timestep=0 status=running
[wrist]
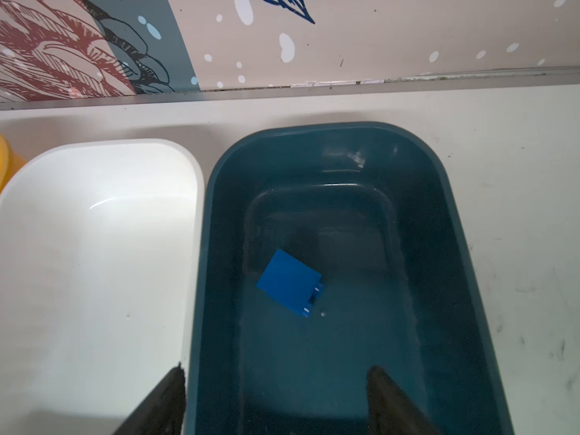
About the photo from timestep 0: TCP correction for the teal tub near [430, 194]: right by 0.11 m, up by 0.03 m
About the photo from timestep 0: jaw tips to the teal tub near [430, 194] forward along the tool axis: 0.11 m
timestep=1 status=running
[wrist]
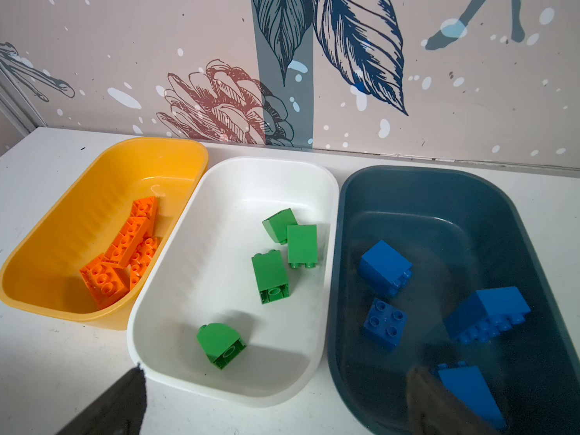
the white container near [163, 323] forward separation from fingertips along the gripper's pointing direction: 0.13 m
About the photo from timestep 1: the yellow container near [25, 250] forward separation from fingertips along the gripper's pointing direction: 0.18 m
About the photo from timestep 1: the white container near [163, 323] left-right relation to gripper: left
